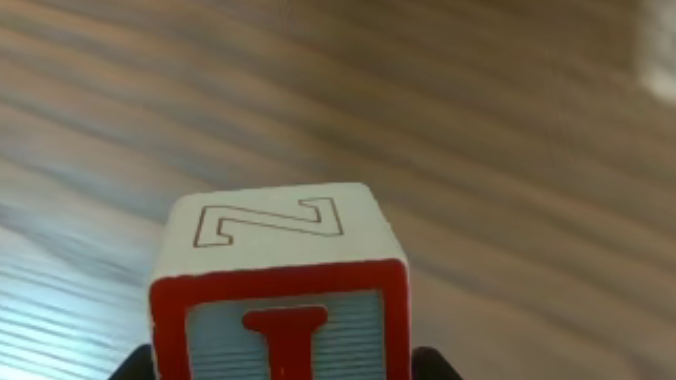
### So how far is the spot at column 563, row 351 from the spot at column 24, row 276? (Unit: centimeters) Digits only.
15.7

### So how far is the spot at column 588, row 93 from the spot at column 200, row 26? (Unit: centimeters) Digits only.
11.3

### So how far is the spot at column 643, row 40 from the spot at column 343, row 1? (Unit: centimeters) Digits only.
8.8

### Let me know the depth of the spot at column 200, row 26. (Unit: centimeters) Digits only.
18.3

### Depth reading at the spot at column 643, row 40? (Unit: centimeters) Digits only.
20.1

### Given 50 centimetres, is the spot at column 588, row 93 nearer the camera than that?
Yes

